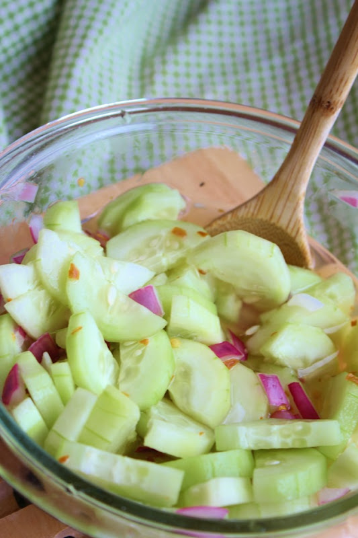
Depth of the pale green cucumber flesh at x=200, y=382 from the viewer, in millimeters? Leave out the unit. 356
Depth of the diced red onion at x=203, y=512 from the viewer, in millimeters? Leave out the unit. 316
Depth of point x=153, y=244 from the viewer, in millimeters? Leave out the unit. 416
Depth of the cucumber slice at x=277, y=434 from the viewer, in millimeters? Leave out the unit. 340
